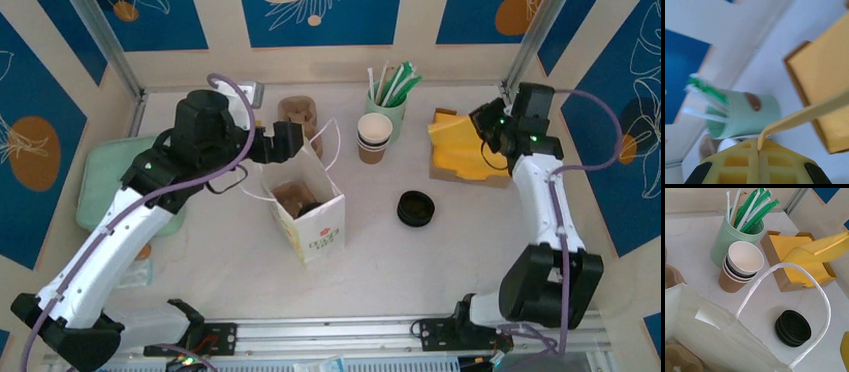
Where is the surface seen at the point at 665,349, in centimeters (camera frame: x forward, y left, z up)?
(35.3, 17.3, -13.1)

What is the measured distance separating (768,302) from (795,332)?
11.5cm

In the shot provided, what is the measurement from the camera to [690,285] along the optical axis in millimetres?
486

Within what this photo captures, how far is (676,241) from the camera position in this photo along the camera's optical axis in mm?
534

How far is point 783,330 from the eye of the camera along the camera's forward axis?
19.26 inches

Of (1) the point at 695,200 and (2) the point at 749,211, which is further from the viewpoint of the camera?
(1) the point at 695,200

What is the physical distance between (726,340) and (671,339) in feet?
0.570

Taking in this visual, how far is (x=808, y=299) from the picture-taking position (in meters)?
0.644

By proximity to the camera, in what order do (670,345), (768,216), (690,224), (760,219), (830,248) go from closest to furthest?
1. (670,345)
2. (830,248)
3. (760,219)
4. (690,224)
5. (768,216)

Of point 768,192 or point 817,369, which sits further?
point 817,369

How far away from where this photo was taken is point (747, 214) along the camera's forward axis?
0.484m

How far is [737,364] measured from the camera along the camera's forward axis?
0.985 ft

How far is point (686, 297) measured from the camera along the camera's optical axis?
216mm

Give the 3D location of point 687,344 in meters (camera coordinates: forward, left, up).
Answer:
(0.355, 0.131, -0.121)

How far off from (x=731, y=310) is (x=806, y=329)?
0.666 ft

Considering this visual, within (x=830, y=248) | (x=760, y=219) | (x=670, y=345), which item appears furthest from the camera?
(x=760, y=219)

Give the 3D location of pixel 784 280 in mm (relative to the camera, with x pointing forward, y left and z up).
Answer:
(590, -82, 0)

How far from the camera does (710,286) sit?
511 millimetres

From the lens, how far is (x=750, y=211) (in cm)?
48.9

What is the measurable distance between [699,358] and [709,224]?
1.408ft

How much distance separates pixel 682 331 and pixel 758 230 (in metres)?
0.315

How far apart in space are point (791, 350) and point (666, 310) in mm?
390
